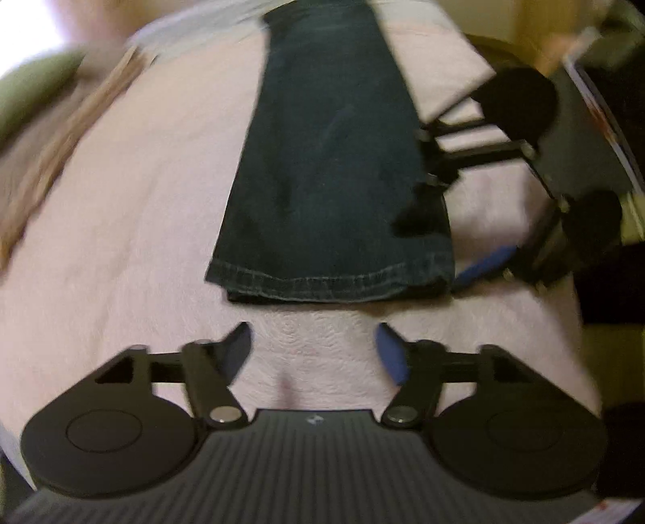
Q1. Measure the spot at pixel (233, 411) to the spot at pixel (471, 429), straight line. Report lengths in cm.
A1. around 5.5 centimeters

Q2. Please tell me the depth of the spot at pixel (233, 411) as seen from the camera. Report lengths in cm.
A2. around 6.4 centimeters

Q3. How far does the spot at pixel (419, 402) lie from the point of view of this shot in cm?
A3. around 6.7 centimeters

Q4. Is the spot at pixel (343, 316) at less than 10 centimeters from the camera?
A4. no

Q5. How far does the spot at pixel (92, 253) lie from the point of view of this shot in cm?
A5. around 28.0 centimeters

